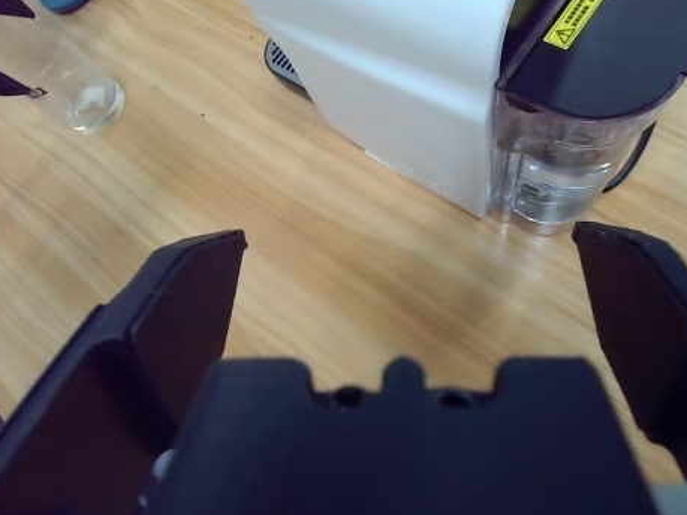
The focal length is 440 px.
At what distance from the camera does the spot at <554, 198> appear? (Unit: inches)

Depth: 10.9 inches.

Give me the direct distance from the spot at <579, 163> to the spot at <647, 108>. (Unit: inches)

About 2.0 inches.

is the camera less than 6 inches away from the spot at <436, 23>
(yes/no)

no

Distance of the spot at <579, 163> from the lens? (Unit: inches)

It's roughly 8.9 inches from the lens.

